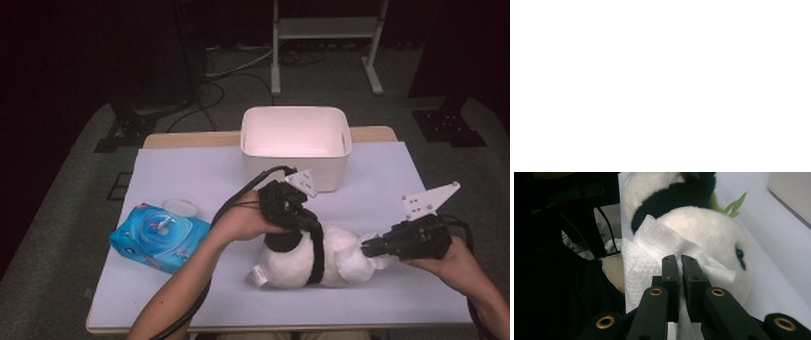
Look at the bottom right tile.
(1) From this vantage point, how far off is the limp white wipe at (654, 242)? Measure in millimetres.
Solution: 119 millimetres from the camera.
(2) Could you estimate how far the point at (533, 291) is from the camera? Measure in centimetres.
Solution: Somewhere near 27.9 centimetres.
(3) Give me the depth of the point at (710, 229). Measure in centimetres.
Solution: 14.3 centimetres, roughly.
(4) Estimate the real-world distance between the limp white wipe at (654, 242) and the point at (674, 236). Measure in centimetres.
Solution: Around 1.7 centimetres.
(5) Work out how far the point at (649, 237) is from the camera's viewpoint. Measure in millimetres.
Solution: Looks like 121 millimetres.
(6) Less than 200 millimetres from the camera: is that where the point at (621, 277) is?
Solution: no
